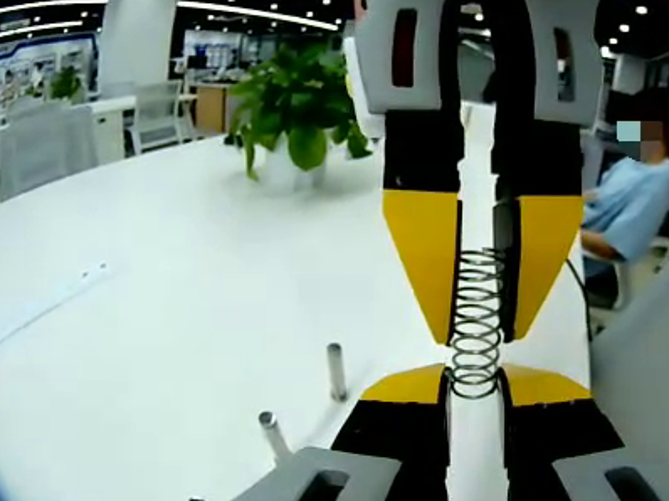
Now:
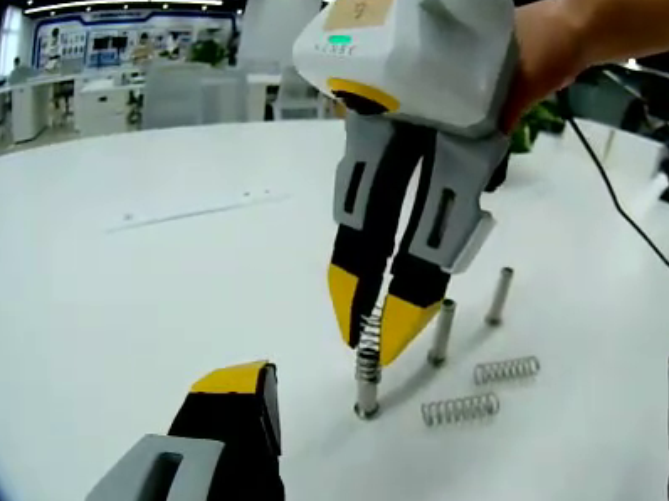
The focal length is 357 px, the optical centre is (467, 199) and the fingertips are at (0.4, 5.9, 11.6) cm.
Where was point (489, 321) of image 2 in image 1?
[338, 398]
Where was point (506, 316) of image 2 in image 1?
[350, 388]
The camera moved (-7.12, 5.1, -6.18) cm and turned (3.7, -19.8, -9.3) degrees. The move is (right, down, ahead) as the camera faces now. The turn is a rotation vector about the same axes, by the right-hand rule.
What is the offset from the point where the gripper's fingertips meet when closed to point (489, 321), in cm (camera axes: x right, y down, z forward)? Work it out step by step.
Same point in image 1: (338, 398)
Lens distortion: too large to triangulate
Estimated depth ≈ 32.9 cm
Right of the camera ≈ 2.2 cm
Down from the camera ≈ 11.8 cm
From the fingertips = (right, down, depth) − fingertips = (2.2, 11.8, 32.9) − (0.4, 5.9, 11.6) = (1.8, 5.9, 21.3) cm
Between the fingers? no
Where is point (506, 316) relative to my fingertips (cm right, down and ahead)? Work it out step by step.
Same point in image 1: (350, 388)
Lens distortion: too large to triangulate
Estimated depth ≈ 34.2 cm
Right of the camera ≈ 3.9 cm
Down from the camera ≈ 11.8 cm
From the fingertips = (right, down, depth) − fingertips = (3.9, 11.8, 34.2) − (0.4, 5.9, 11.6) = (3.5, 5.9, 22.6) cm
Between the fingers? no
